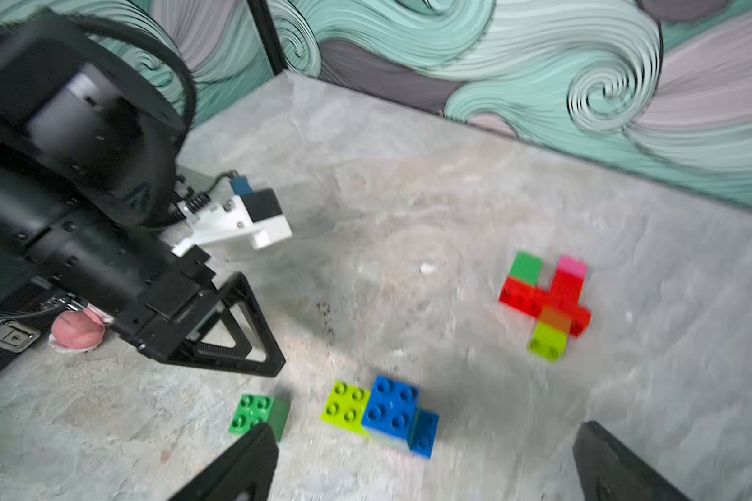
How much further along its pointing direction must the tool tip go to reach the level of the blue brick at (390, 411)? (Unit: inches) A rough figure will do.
3 inches.
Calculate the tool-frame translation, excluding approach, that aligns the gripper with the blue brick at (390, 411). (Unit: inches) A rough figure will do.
1 inch left / 4 inches down.
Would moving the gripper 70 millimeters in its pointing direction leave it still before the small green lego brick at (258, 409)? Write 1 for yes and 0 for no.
1
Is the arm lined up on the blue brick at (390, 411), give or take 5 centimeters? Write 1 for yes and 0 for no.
0
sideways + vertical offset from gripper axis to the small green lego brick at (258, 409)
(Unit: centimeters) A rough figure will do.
16 centimeters left / 16 centimeters down.
